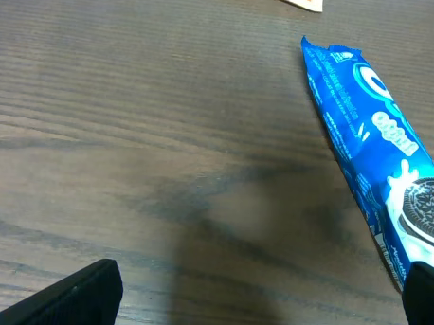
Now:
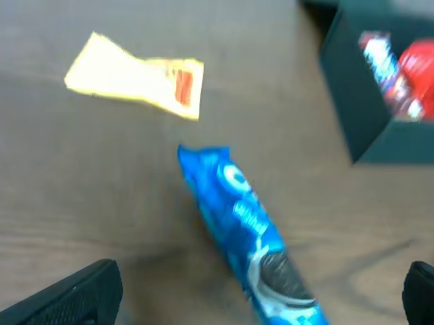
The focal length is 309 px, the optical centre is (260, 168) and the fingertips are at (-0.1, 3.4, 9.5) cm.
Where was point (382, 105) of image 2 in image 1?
out of view
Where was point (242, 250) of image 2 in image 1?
[381, 171]
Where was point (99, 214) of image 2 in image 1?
[204, 114]
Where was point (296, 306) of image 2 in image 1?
out of view
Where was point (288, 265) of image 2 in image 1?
out of view
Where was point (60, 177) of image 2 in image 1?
[159, 69]
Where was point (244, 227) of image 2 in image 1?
[386, 143]
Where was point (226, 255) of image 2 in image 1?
[356, 177]
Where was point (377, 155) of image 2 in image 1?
out of view
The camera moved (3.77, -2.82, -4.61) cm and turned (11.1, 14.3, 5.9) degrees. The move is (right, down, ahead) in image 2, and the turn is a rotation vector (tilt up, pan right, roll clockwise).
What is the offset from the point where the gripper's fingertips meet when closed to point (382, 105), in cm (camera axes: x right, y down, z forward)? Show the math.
Same point in image 1: out of view, so can't triangulate
Estimated depth ≈ 29.0 cm
Right of the camera = (x - centre x) × depth / focal length = (382 - 260) × 29.0 / 309 = 11.4 cm
Down from the camera = (y - centre y) × depth / focal length = (105 - 168) × 29.0 / 309 = -5.9 cm
Offset = (right, down, depth) - fingertips = (11.4, -5.9, 29.0) - (-0.1, 3.4, 9.5) = (11.5, -9.3, 19.5) cm
Between the fingers? no
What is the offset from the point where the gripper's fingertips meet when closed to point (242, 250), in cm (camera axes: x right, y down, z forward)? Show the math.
Same point in image 1: (381, 171)
Lens distortion: small
Corrected for the turn = (381, 171) rotated by (-11.1, -14.3, -5.9) degrees = (302, 222)
Shift in x = 302 - 242 = 60 px
Pixels from centre = 302 - 260 = 42 px
Depth = (focal length × move right - pixels from centre × move ahead) / shift = (309 × 3.77 - 42 × (-4.61)) / 60 = (1164.93 - (-193.62)) / 60 = 1358.55 / 60 = 22.6 cm
Right of the camera = (x - centre x) × depth / focal length = (242 - 260) × 22.6 / 309 = -1.3 cm
Down from the camera = (y - centre y) × depth / focal length = (250 - 168) × 22.6 / 309 = 6.0 cm
Offset = (right, down, depth) - fingertips = (-1.3, 6.0, 22.6) - (-0.1, 3.4, 9.5) = (-1.2, 2.6, 13.1) cm
Between the fingers? no
